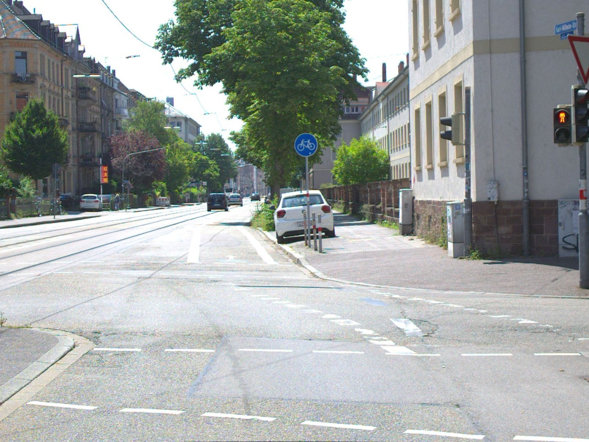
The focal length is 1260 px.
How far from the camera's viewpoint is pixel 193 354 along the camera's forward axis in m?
11.8

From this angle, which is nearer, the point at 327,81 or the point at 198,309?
the point at 198,309

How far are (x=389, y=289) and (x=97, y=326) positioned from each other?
24.7 feet

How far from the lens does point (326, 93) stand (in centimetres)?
5202

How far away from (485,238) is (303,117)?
98.6 ft

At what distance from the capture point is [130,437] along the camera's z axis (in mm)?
7900

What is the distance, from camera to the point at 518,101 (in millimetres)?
23856

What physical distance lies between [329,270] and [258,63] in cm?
2847

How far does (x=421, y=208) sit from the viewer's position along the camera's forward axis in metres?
35.5

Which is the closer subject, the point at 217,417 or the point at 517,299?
the point at 217,417

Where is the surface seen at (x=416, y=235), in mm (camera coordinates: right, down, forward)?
(3372, 397, 35085)

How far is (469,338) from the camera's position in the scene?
526 inches

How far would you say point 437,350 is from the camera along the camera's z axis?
12589 millimetres

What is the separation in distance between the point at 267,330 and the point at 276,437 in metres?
5.94

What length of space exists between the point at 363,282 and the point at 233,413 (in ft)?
44.0

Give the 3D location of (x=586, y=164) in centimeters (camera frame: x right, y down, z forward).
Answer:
(541, -104, 2346)

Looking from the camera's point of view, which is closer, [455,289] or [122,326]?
[122,326]

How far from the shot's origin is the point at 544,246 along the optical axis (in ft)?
77.8

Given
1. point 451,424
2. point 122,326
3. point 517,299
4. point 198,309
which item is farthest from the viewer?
point 517,299

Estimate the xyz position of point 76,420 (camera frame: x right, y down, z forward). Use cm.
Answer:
(-147, 134, 849)

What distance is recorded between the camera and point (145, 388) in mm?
9805

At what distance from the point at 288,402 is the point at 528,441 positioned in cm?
201

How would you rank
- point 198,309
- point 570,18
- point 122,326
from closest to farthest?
1. point 122,326
2. point 198,309
3. point 570,18
